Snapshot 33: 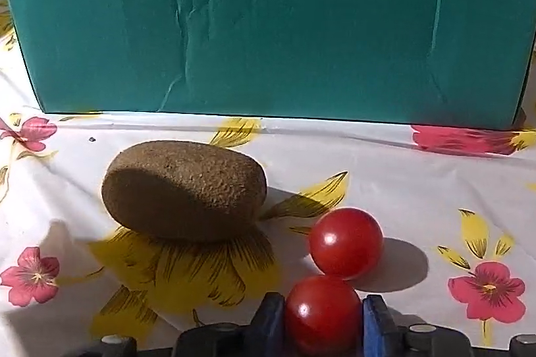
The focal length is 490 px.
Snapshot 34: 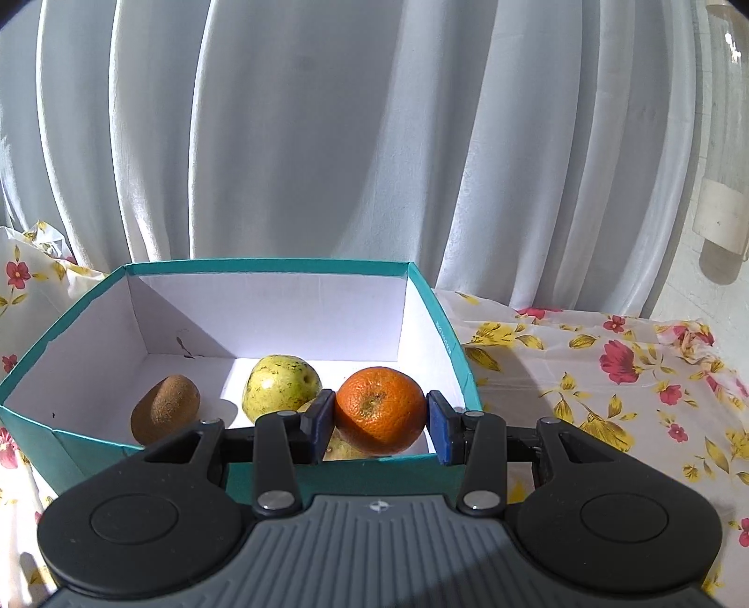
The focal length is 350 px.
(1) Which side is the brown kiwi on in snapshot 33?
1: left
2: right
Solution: 1
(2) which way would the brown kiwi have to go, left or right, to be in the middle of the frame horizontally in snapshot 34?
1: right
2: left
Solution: 1
